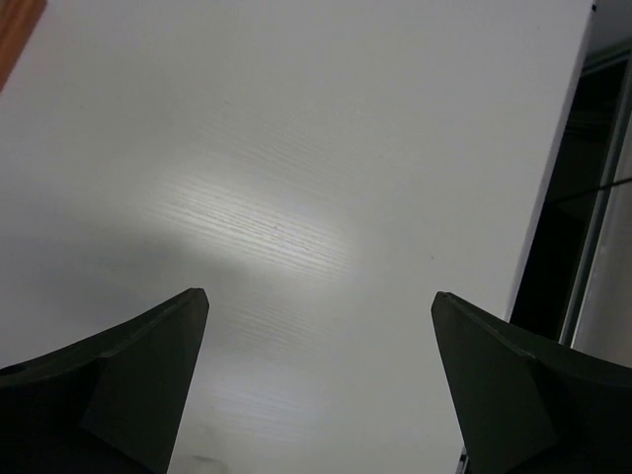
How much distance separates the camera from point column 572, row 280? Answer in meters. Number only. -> 0.599
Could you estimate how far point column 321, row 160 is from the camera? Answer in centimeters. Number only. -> 36.5
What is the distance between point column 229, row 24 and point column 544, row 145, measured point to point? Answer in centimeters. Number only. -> 37.8
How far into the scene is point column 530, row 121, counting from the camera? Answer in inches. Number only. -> 17.9
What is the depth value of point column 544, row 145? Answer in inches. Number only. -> 18.3
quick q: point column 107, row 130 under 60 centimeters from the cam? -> Yes.
